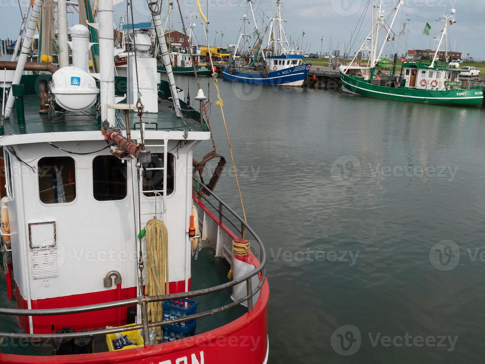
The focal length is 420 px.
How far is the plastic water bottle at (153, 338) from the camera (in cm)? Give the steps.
Edges: (152, 330), (152, 344)
True size: about 17.0 cm
Apparent size = 344 - 330 = 14 px
Depth = focal length * true size / apparent size = 420 * 17.0 / 14 = 510.0 cm
